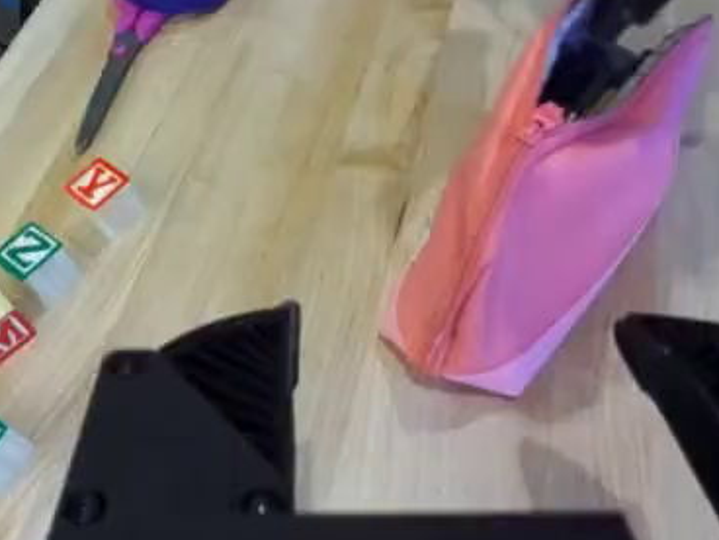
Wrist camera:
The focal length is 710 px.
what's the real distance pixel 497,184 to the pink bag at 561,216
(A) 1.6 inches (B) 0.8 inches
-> A
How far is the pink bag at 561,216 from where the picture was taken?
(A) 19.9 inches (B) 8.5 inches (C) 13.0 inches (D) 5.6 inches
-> C
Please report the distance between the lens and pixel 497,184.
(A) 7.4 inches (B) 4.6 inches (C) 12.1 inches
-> C
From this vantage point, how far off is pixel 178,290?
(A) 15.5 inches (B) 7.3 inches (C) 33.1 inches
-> A
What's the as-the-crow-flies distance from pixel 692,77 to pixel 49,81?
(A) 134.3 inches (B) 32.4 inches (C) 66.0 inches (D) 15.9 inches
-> D
